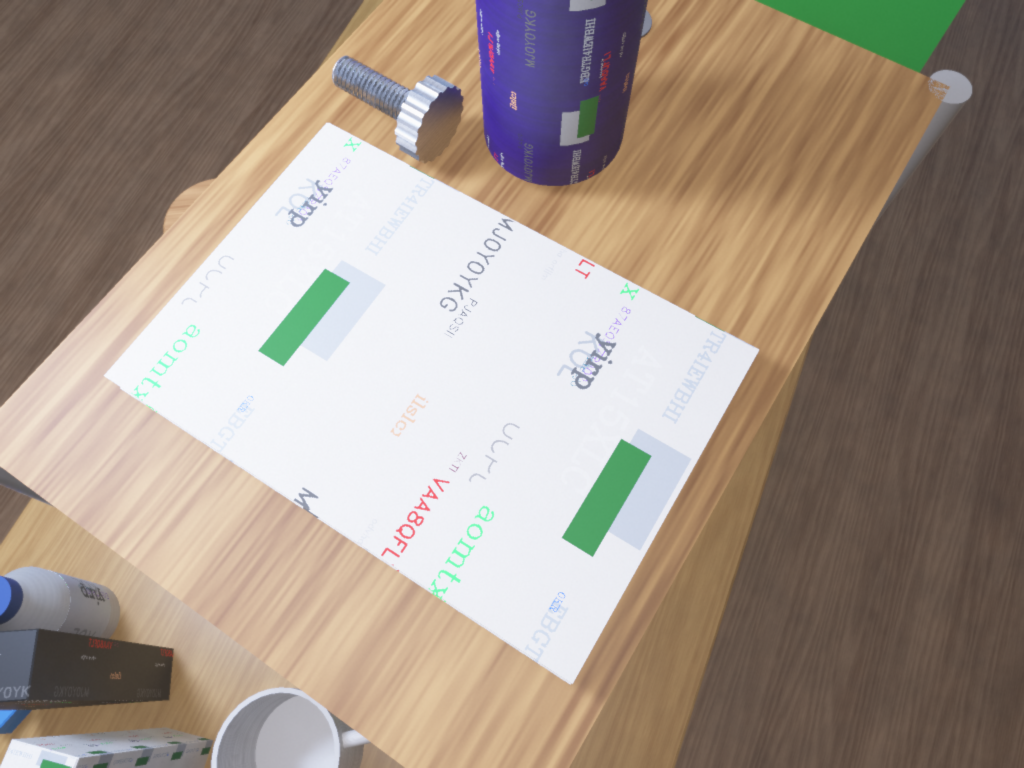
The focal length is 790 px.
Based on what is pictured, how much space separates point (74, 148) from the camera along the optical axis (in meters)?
1.512

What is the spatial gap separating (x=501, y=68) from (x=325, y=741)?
47.6 cm

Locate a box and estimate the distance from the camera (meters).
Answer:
[79,670], 0.465 meters

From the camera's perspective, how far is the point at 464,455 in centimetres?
31.4

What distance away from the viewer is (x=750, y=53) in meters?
0.409

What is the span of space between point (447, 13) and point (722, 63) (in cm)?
14.8

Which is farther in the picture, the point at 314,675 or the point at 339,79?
the point at 339,79

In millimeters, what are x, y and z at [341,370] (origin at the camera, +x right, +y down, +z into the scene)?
(-71, -6, 328)

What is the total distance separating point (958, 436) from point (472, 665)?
1229 millimetres

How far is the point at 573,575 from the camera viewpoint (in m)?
0.296

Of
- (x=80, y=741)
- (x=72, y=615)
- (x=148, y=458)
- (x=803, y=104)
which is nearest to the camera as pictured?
(x=148, y=458)

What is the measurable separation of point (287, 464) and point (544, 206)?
16.9 cm

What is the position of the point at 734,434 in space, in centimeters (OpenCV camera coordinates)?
(9.4, 2.1, 33.1)

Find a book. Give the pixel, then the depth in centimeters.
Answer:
(443, 390), 32.4 centimeters

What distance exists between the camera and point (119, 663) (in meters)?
0.512

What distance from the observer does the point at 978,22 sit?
5.270ft

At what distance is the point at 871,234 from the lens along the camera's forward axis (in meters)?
1.422

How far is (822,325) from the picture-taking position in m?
1.355

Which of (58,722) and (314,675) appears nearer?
(314,675)
